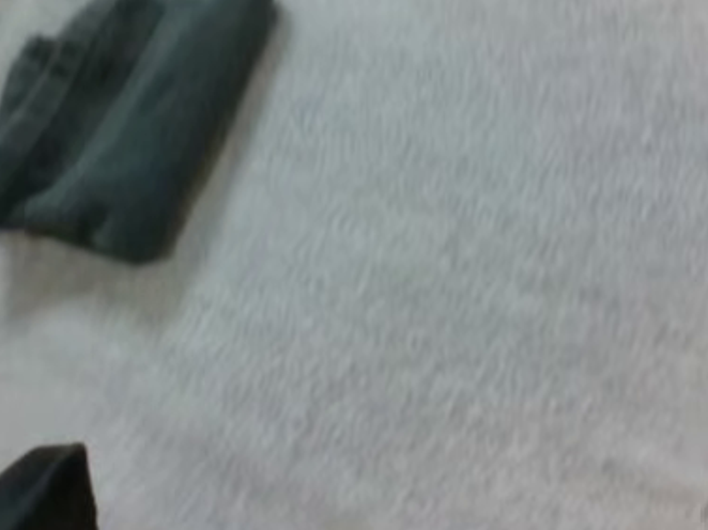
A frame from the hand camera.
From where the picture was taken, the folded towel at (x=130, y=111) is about 59.8 cm away.
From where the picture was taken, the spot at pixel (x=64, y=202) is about 58.5 cm away.
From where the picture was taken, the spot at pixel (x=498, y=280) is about 47.0 cm away.
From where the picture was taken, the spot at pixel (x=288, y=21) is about 59.9 cm away.
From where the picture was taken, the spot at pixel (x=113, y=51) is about 62.6 cm away.
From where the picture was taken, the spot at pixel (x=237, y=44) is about 58.3 cm away.
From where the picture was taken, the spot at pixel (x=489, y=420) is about 44.5 cm away.
